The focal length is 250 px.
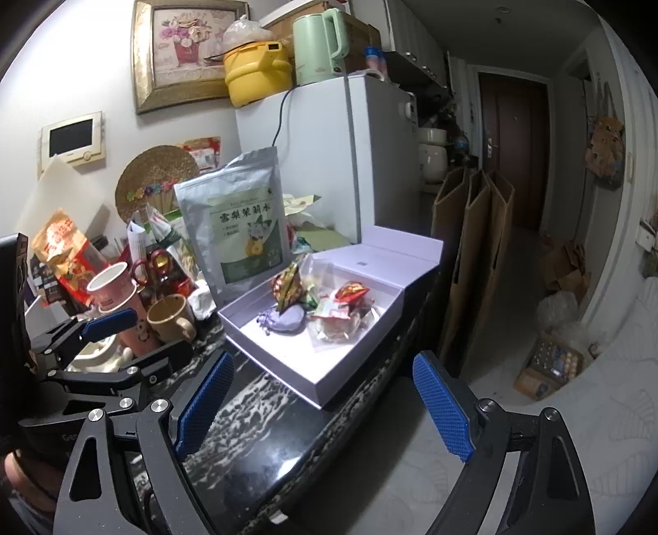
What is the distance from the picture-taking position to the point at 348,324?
0.376 meters

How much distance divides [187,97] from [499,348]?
1.807 meters

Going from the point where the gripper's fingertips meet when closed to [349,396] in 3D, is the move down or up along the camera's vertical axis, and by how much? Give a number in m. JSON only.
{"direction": "down", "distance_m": 0.114}

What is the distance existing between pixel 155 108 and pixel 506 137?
3381mm

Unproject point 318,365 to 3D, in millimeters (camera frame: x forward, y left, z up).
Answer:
(352, 9, -122)

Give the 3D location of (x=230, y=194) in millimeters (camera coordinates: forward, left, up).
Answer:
(391, 158, 146)

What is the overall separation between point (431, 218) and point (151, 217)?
3.919 ft

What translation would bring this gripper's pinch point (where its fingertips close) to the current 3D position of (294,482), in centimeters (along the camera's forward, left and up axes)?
(8.8, 3.4, -18.9)

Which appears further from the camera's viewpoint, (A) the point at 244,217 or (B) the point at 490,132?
(B) the point at 490,132

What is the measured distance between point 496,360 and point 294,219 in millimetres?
1210

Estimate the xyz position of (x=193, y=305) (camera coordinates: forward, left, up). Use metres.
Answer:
(0.433, 0.246, -0.046)

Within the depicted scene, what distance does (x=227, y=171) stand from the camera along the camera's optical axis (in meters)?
0.379

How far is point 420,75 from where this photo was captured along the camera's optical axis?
1.200m

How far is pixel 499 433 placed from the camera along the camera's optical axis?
0.059 meters

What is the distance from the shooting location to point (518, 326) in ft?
3.977

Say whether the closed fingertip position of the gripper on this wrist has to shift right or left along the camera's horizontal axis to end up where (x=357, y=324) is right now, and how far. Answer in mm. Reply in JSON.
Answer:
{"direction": "right", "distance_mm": 52}

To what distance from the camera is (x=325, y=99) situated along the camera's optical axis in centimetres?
53.1

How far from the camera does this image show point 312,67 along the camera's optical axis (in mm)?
499

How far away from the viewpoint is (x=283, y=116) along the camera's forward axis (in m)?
0.624

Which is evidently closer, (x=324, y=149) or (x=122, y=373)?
(x=122, y=373)

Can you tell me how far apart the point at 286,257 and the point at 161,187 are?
40.7 centimetres

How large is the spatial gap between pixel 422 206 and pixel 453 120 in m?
1.805

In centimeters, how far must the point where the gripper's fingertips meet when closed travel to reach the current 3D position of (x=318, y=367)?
23.7

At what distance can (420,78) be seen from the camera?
1.289 meters

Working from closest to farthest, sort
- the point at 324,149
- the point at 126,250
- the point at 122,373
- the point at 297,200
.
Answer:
1. the point at 122,373
2. the point at 126,250
3. the point at 324,149
4. the point at 297,200

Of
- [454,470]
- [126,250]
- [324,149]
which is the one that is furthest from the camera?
[324,149]
